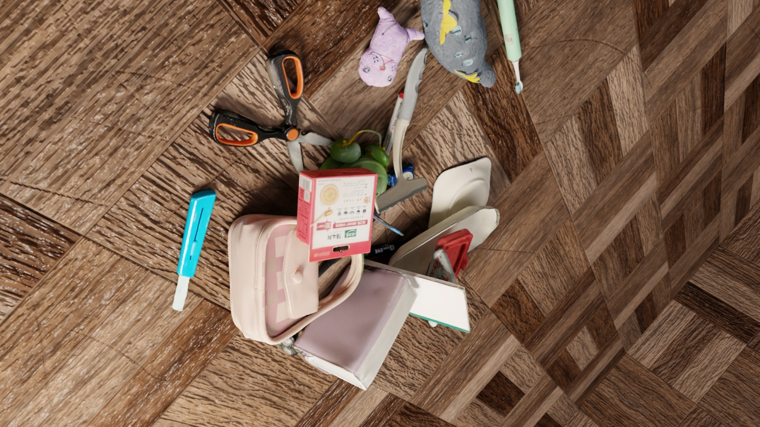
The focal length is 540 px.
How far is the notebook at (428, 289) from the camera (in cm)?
104.5
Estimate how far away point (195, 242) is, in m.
0.790
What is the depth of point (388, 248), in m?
1.055
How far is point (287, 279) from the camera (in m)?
0.826
